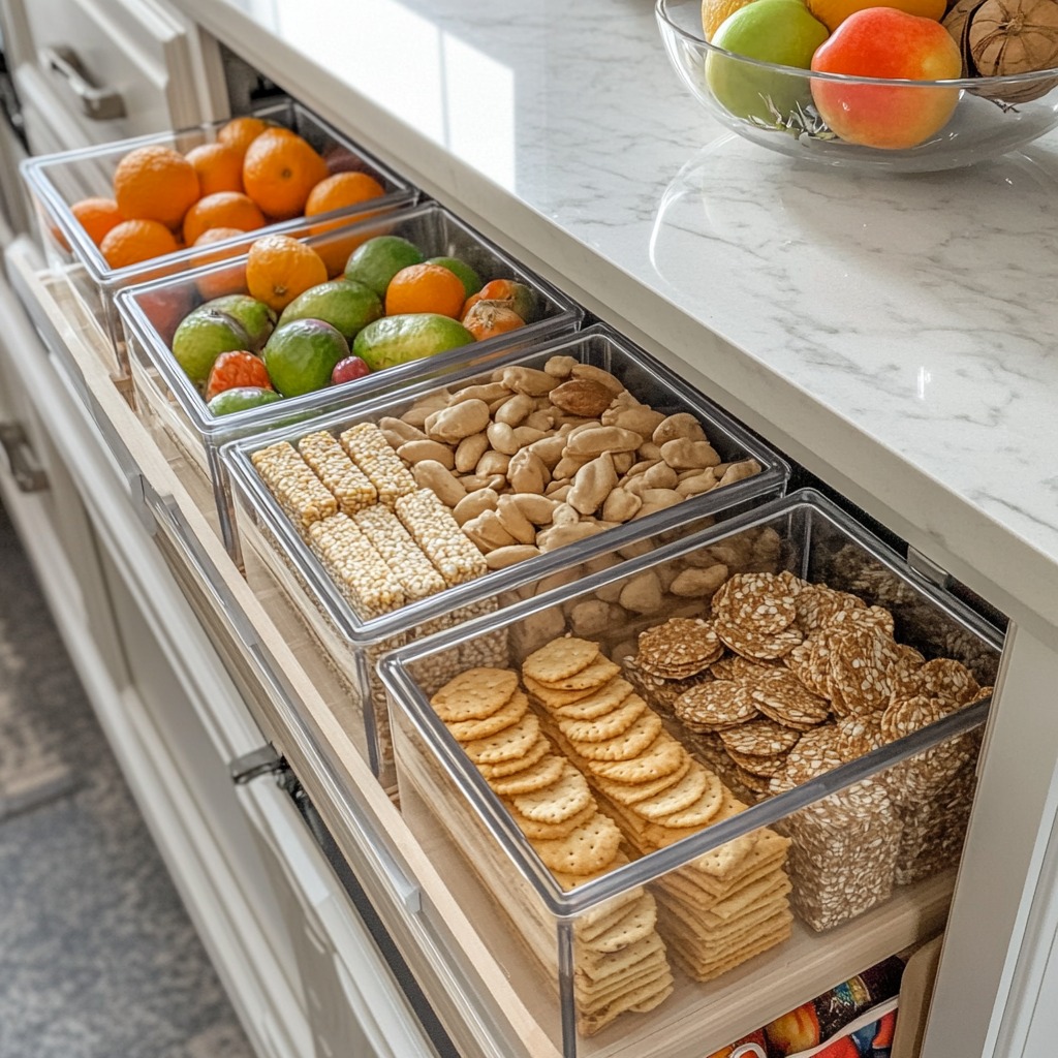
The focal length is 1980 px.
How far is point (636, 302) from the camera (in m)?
1.189
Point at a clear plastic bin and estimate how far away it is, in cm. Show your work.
Location: (500, 583)
Endpoints: (251, 579), (734, 423)
Size in pixels = √((734 - 251)² + (579 - 423)²) = 508 px
Actual size ≈ 33.2 cm
Depth = focal length · actual size / size in pixels = 1980 · 33.2 / 508 = 129.4 cm
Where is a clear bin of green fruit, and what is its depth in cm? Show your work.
Location: (322, 334)
Endpoints: (135, 391), (538, 276)
Size in pixels = √((538 - 135)² + (391 - 276)²) = 419 px
Actual size ≈ 31.8 cm
Depth = focal length · actual size / size in pixels = 1980 · 31.8 / 419 = 150.3 cm
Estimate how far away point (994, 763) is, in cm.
105.9
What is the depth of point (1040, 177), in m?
1.271
